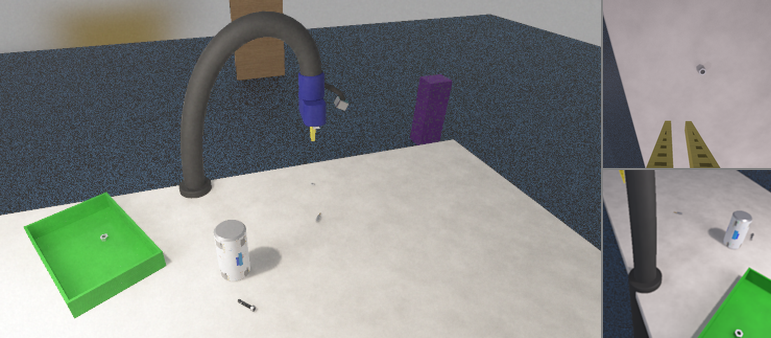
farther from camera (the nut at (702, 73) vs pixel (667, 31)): the nut at (702, 73)
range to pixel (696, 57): 22.1 cm
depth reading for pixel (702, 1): 19.3 cm
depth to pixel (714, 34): 21.2 cm
